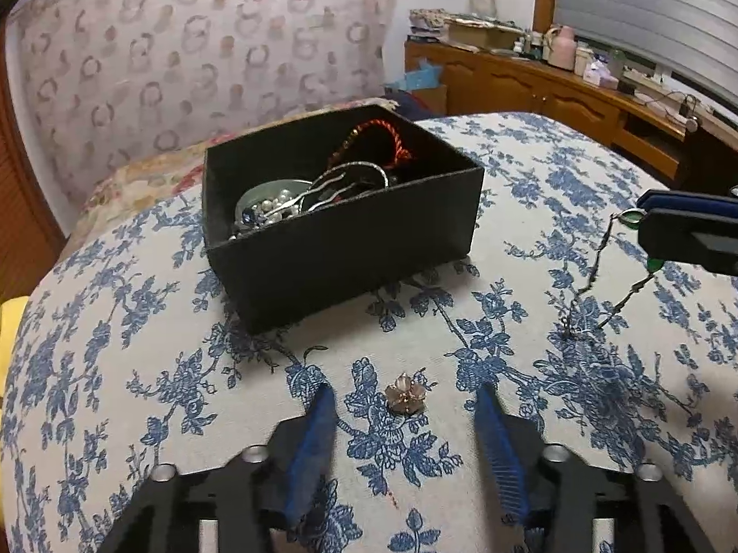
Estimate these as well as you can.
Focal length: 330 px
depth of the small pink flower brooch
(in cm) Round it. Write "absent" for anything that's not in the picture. Estimated at 13 centimetres.
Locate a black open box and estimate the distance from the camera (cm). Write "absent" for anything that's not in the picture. column 347, row 243, 14 centimetres
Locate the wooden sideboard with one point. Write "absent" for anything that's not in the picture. column 568, row 98
